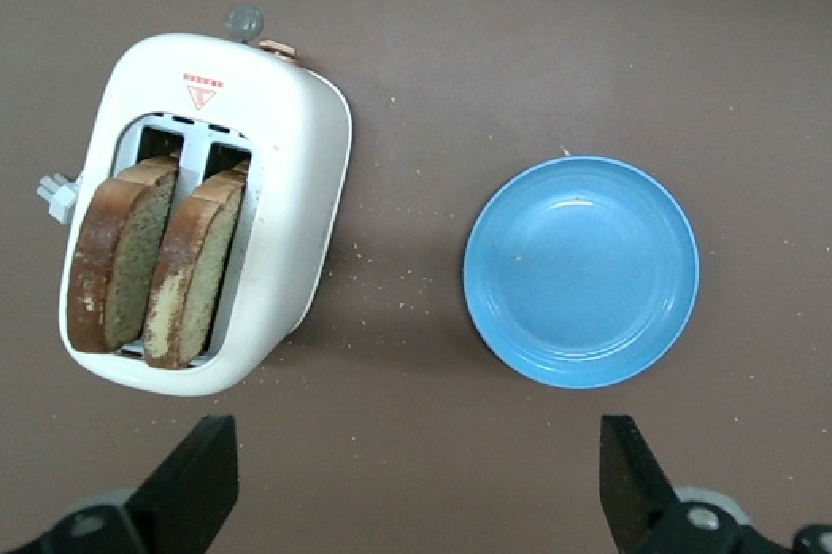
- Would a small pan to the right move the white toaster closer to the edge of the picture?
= yes
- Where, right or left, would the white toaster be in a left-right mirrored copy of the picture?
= right
